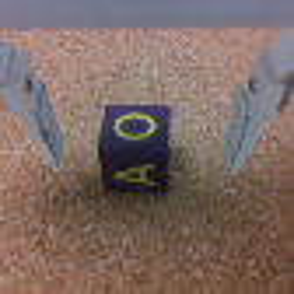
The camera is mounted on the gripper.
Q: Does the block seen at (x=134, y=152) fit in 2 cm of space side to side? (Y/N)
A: N
